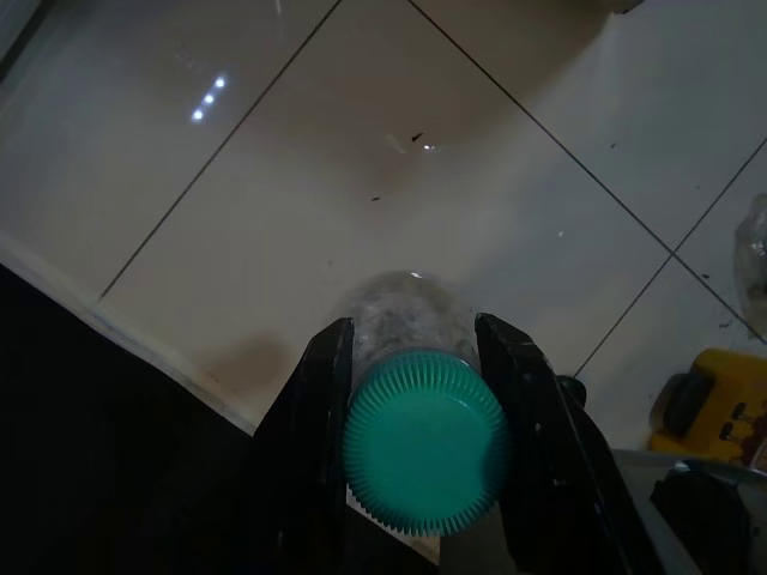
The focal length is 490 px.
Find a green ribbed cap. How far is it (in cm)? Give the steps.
Position in the image: (427, 431)
Edges: (426, 351), (426, 533)
Size in pixels = 533 - 351 = 182 px
True size ≈ 2.8 cm
Distance = focal length * true size / size in pixels = 490 * 2.8 / 182 = 7.5 cm
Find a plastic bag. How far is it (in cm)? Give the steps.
Position in the image: (749, 266)
Edges: (750, 206), (750, 326)
Size in pixels = 326 - 206 = 120 px
True size ≈ 18.9 cm
Distance = focal length * true size / size in pixels = 490 * 18.9 / 120 = 77.2 cm
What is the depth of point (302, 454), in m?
0.07
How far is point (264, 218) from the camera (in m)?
0.63
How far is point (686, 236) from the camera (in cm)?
72.9
